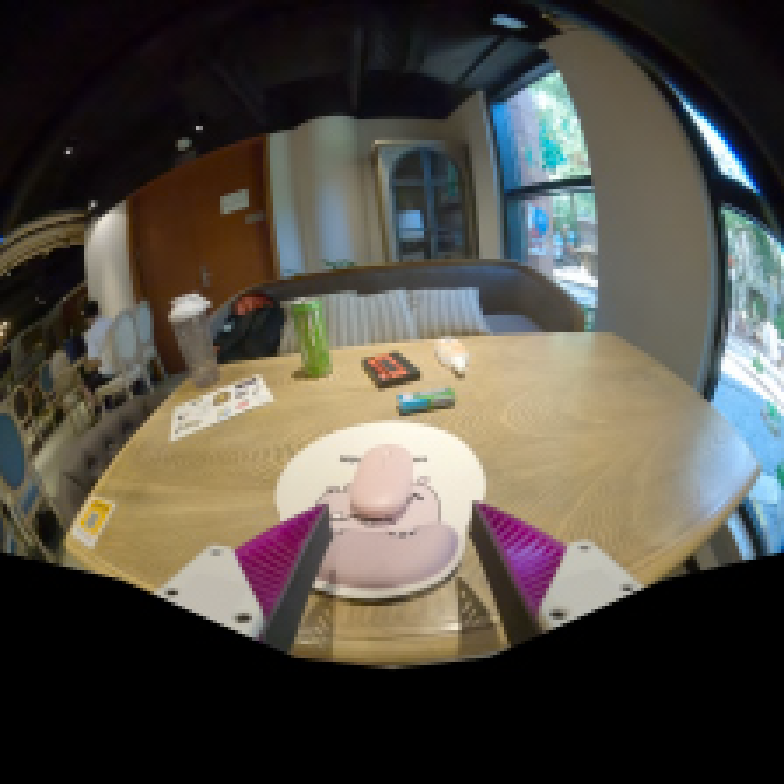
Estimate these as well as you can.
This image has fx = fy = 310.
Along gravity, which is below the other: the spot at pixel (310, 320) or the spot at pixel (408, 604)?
the spot at pixel (408, 604)
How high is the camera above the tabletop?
24.2 cm
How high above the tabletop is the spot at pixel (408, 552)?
1.7 cm
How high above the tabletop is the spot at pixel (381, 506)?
1.8 cm
